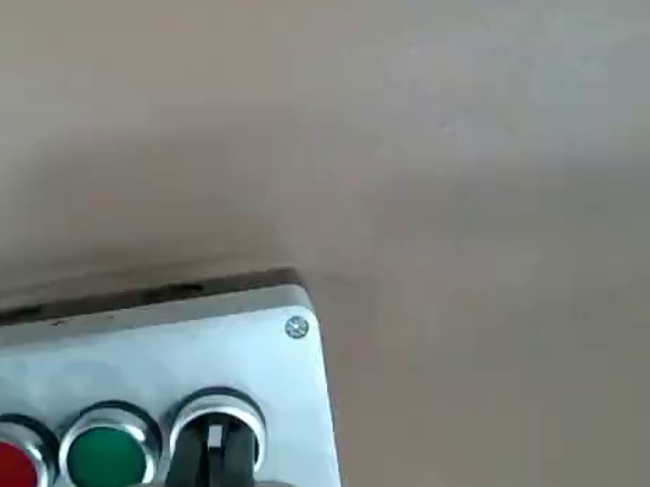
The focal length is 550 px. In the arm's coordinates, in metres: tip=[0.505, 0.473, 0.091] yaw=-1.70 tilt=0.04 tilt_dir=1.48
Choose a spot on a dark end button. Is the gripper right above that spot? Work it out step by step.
Dark end button: at (216, 431)
Where the gripper would land: (237, 368)
Offset right in the picture ~ -0.001 m
Offset up in the picture ~ 0.007 m (measured in the arm's xy plane; from this camera angle, the point appears below the landing spot)
Picture right, in the arm's axes = (cos(yaw), sin(yaw)) = (cos(-1.70), sin(-1.70)) = (-0.129, -0.992)
Picture up, in the arm's axes = (-sin(yaw), cos(yaw)) = (0.992, -0.129)
Move = offset right * picture right + offset up * picture up = -0.001 * (-0.129, -0.992) + 0.007 * (0.992, -0.129) = (0.007, 0.000) m
Target = tip + move = (0.505, 0.473) + (0.007, 0.000) = (0.512, 0.473) m
Length of the move = sqrt(0.007**2 + 0.000**2) = 0.007 m
Lined up (within 0.02 m)? 0.007 < 0.02, so yes
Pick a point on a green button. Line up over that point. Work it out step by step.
Green button: at (110, 455)
Where the gripper would land: (237, 368)
Offset right in the picture ~ -0.030 m
Offset up in the picture ~ 0.000 m
Picture right, in the arm's axes = (cos(yaw), sin(yaw)) = (cos(-1.70), sin(-1.70)) = (-0.129, -0.992)
Picture up, in the arm's axes = (-sin(yaw), cos(yaw)) = (0.992, -0.129)
Move = offset right * picture right + offset up * picture up = -0.030 * (-0.129, -0.992) + 0.000 * (0.992, -0.129) = (0.004, 0.030) m
Target = tip + move = (0.505, 0.473) + (0.004, 0.030) = (0.509, 0.503) m
Length of the move = sqrt(0.004**2 + 0.030**2) = 0.030 m
Already lined up (within 0.02 m)? 0.030 >= 0.02, so no
